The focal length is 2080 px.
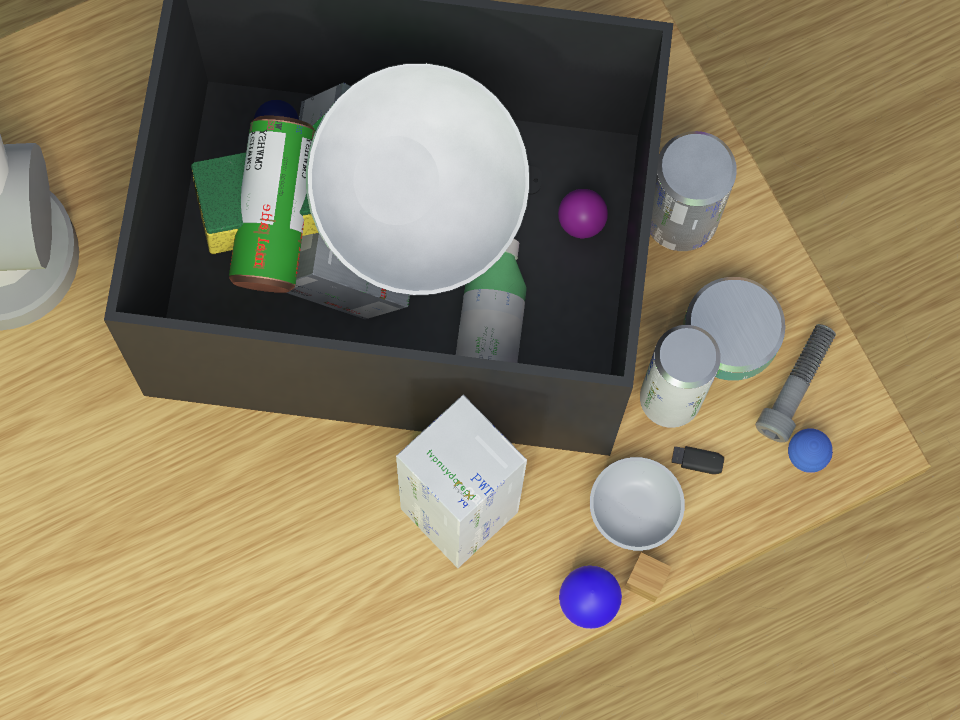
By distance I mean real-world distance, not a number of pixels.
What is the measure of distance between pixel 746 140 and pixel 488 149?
113.2 cm

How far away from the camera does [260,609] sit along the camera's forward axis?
5.662 ft

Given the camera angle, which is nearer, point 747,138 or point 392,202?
point 392,202

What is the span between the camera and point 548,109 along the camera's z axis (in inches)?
71.46

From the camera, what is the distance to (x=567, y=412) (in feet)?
5.409

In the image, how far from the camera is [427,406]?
5.533 ft

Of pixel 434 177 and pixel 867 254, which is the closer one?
pixel 434 177

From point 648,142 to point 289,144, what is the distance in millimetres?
283

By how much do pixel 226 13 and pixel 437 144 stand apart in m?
0.209

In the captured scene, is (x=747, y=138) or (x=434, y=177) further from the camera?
(x=747, y=138)

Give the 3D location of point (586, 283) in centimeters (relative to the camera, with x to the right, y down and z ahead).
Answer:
(9.2, -6.6, 180.6)

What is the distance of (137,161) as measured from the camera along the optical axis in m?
1.598

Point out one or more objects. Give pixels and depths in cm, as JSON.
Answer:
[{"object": "bowl", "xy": [637, 503], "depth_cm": 175.2}]

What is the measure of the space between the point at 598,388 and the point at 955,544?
115.9cm

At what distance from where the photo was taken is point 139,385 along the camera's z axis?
174.1cm

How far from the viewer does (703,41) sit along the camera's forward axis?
277.6 centimetres

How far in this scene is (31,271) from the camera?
5.796 feet

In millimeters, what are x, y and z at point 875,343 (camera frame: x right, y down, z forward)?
(506, -21, 2664)
